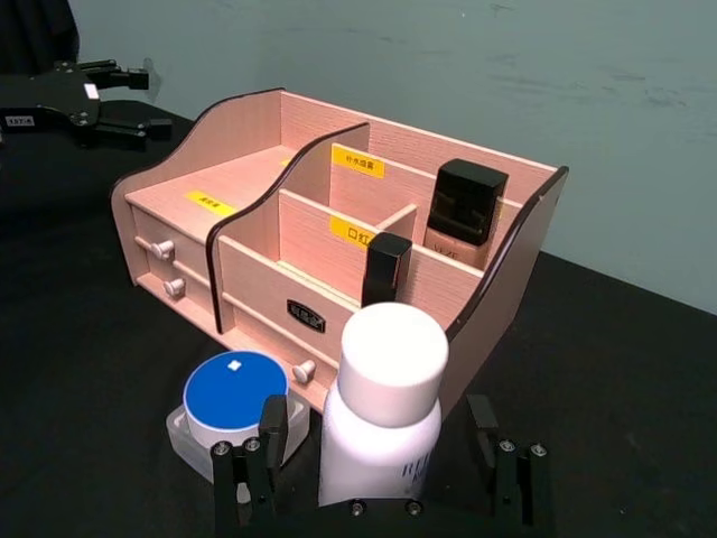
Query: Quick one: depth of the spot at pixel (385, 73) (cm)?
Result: 51.5 centimetres
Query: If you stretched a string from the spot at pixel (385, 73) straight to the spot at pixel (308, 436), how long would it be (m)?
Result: 0.417 metres
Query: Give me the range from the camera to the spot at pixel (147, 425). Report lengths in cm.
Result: 26.9 centimetres
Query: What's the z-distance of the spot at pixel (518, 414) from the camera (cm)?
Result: 29.7 centimetres
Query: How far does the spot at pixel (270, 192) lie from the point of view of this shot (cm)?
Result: 31.4 centimetres
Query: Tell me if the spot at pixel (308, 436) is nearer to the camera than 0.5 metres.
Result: Yes
